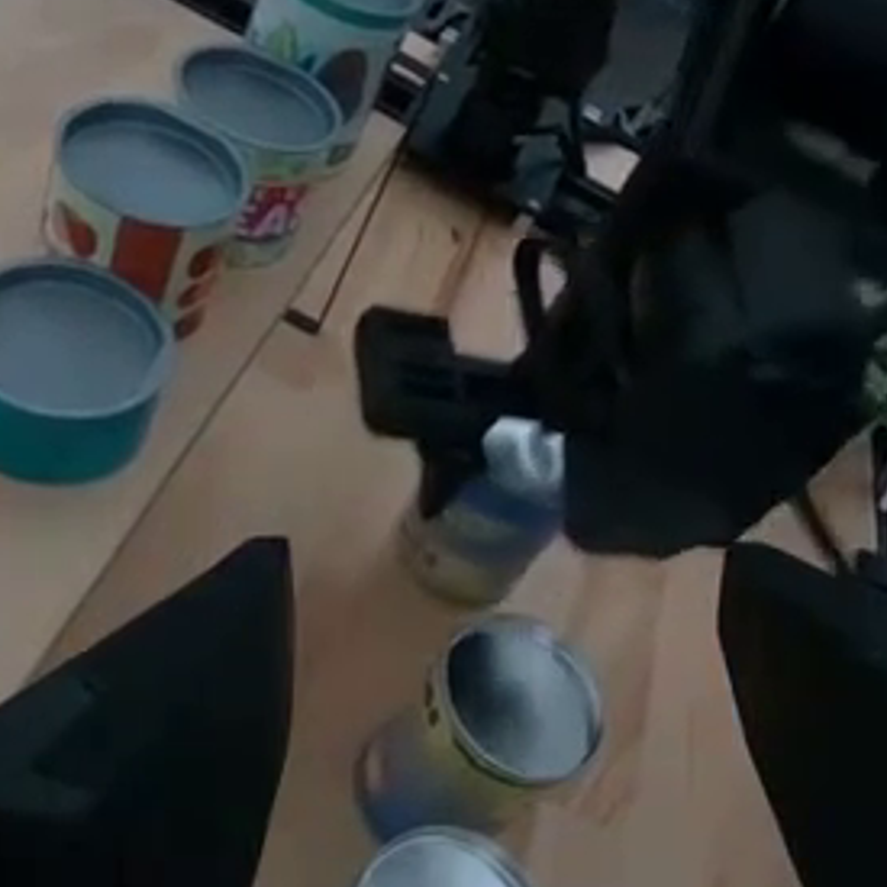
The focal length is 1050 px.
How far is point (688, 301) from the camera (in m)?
0.283
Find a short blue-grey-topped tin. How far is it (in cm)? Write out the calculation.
Location: (59, 340)
Endpoints: (59, 259), (59, 482)
Apparent span = 482 − 259 = 223 px
True span ≈ 7.1 cm
Depth = focal length × true span / apparent span = 1050 × 7.1 / 223 = 33.4 cm
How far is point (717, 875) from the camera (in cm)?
48.9
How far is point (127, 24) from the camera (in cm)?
49.0
